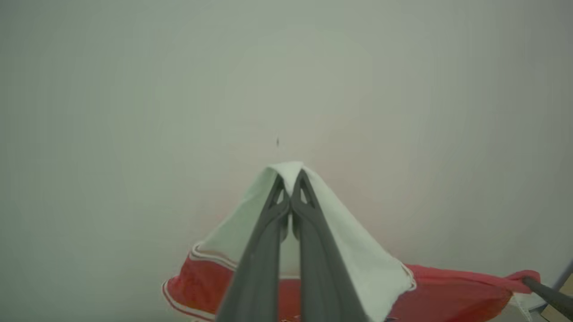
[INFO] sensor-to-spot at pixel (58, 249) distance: 10.4 inches
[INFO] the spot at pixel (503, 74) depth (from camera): 15.6 inches
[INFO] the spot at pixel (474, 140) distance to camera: 16.6 inches
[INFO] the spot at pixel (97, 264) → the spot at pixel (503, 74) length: 29.6 inches
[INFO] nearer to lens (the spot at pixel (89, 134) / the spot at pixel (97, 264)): the spot at pixel (89, 134)
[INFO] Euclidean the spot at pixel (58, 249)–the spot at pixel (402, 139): 20.7 inches
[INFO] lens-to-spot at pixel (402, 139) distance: 14.6 inches
